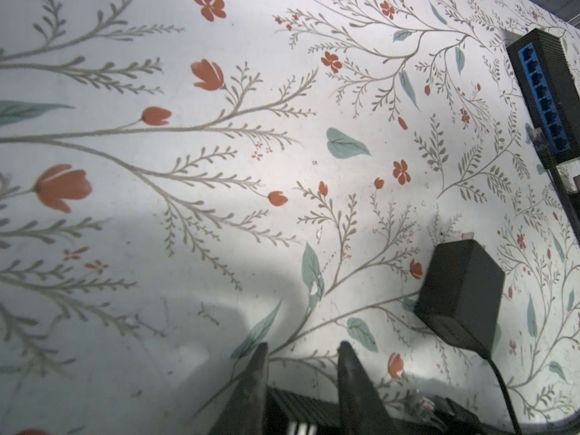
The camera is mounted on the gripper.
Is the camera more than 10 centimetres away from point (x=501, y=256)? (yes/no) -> Yes.
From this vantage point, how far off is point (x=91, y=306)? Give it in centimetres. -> 8.8 centimetres.
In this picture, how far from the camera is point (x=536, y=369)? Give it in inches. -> 6.9 inches.
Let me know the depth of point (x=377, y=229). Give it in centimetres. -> 14.3 centimetres.
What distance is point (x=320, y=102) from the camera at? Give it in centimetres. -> 14.6 centimetres.
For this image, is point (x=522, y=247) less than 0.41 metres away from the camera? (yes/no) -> Yes.
